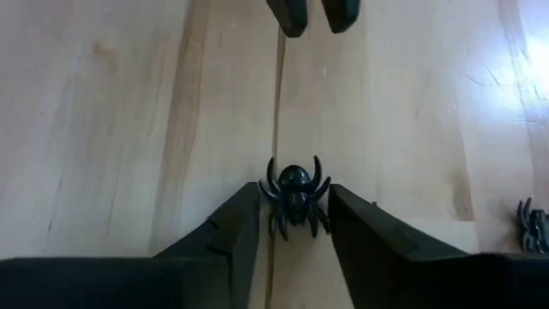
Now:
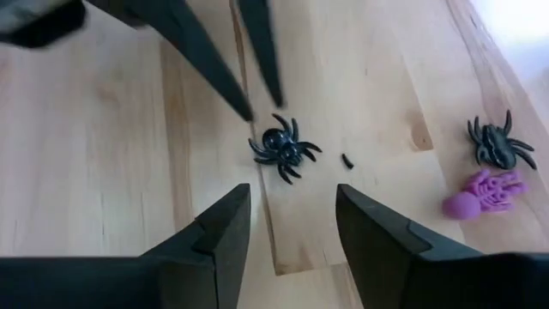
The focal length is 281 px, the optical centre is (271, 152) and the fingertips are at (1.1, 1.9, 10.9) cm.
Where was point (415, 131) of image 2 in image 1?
[457, 198]
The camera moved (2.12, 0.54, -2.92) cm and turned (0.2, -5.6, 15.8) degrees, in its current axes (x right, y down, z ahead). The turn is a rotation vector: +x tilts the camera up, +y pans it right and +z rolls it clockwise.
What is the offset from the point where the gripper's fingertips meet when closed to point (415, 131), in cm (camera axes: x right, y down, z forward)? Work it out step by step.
In image 1: (457, 198)
Lens distortion: small
Without the rotation = (457, 198) rotated by (-0.2, 5.6, -15.8) degrees = (505, 142)
Shift in x = 505 - 415 = 90 px
Pixels from centre = 505 - 271 = 234 px
Depth = (focal length * move right - pixels from centre * move ahead) / shift = (281 * 2.12 - 234 * (-2.92)) / 90 = (595.72 - (-683.28)) / 90 = 1279 / 90 = 14.2 cm
Right of the camera = (x - centre x) * depth / focal length = (415 - 271) * 14.2 / 281 = 7.3 cm
Down from the camera = (y - centre y) * depth / focal length = (131 - 152) * 14.2 / 281 = -1.1 cm
From the fingertips = (right, down, depth) - fingertips = (7.3, -1.1, 14.2) - (1.1, 1.9, 10.9) = (6.2, -3.0, 3.3) cm
If I closed now, would that point be between the fingertips? no
